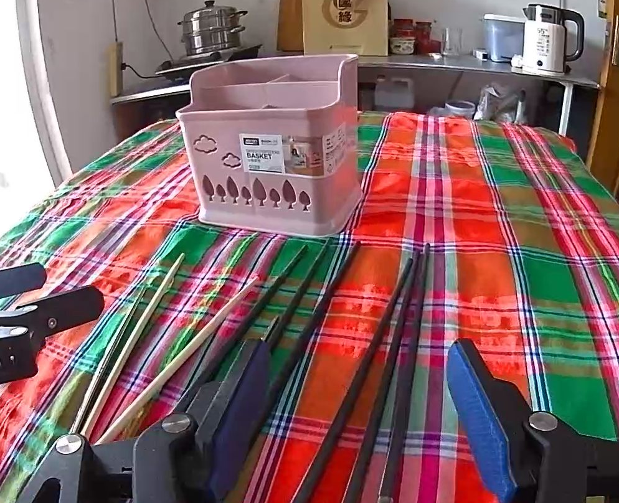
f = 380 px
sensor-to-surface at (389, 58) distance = 1180 mm
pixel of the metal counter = (483, 67)
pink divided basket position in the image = (274, 157)
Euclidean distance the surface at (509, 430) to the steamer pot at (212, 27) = 1568 mm
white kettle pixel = (545, 42)
